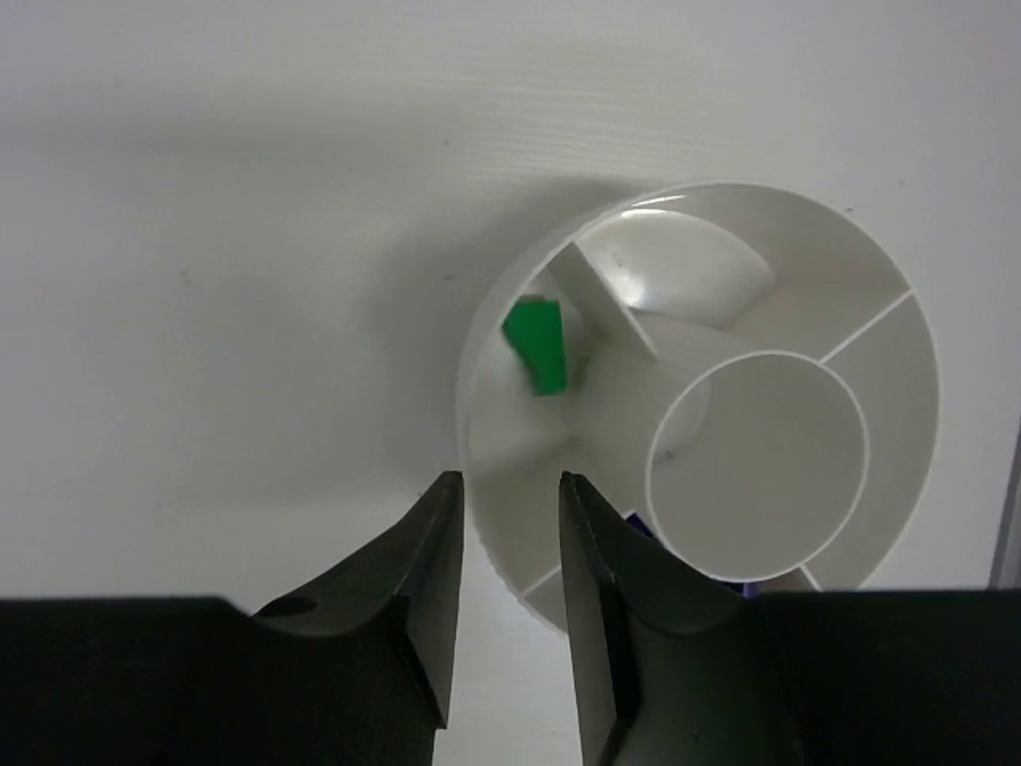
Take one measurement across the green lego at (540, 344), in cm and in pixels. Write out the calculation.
True size: about 2.0 cm
Edges: (512, 349), (566, 340)
Size in pixels = sqrt((566 - 512)^2 + (349 - 340)^2) = 55 px
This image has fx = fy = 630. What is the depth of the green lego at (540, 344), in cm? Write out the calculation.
Depth = focal length * true size / size in pixels = 630 * 2.0 / 55 = 22.9 cm
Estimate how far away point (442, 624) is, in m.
0.101
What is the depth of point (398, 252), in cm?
24.8
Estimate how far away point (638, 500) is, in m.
0.163
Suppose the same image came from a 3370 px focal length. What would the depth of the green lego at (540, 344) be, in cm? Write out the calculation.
Depth = focal length * true size / size in pixels = 3370 * 2.0 / 55 = 122.5 cm
